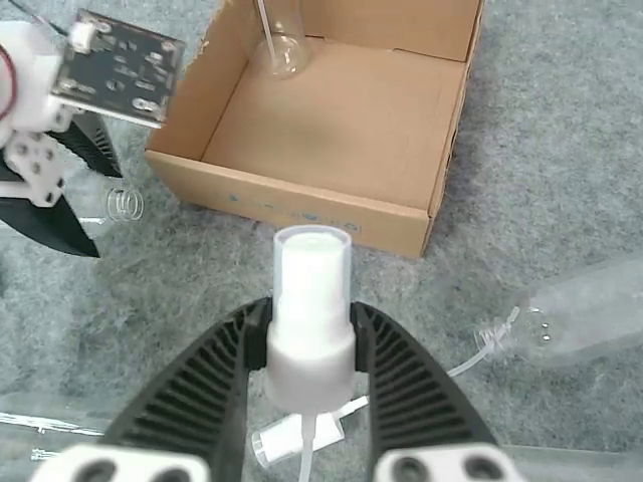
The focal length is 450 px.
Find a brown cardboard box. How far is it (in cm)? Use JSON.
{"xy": [343, 145], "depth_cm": 36.8}
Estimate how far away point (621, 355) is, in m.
0.278
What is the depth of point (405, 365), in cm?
10.6
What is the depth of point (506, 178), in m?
0.344
